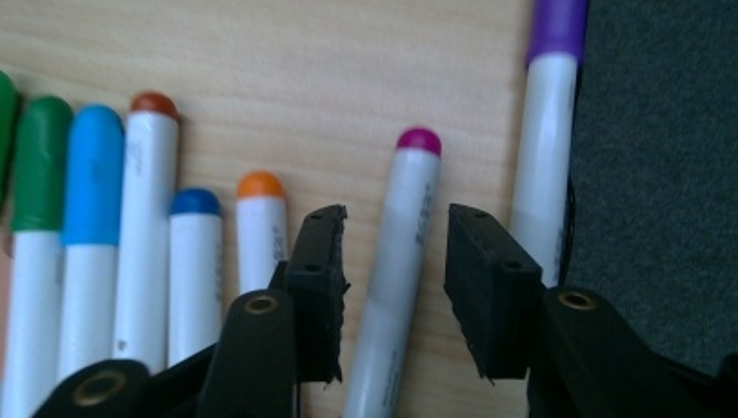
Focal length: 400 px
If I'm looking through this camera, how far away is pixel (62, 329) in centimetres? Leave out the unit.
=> 11.7
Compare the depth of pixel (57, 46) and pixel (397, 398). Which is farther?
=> pixel (57, 46)
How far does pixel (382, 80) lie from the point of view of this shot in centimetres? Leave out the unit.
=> 14.0
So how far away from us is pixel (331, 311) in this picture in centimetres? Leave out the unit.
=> 7.1
